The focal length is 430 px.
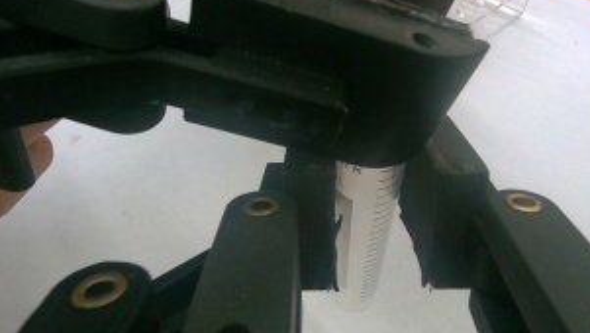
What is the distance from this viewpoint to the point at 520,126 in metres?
0.26

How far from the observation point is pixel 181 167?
0.832ft

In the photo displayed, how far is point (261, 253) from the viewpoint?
0.06 metres

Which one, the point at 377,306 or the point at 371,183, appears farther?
the point at 377,306

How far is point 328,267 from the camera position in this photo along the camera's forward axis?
0.08 metres

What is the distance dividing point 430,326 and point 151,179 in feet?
0.55

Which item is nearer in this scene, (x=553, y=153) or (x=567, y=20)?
(x=553, y=153)

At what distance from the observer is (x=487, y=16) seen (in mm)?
331

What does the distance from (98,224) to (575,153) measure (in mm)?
273

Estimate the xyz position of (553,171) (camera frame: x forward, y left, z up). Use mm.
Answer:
(235, -151, -3)

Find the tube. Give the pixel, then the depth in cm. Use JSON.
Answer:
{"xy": [367, 234], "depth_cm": 9.6}

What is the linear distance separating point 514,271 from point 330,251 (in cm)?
3.2

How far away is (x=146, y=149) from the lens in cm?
26.4

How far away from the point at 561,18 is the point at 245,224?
369 millimetres

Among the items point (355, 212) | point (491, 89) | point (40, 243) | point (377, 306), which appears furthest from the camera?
point (491, 89)

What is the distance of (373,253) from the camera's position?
0.338 feet

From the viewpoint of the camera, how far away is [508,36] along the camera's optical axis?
0.32 meters

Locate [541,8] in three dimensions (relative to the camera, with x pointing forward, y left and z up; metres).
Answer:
(0.336, -0.210, 0.134)
